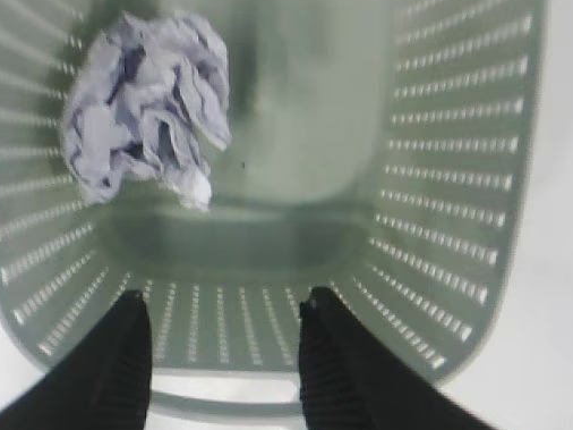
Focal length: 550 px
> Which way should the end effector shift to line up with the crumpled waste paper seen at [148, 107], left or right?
left
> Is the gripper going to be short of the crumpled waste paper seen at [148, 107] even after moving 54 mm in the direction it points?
yes
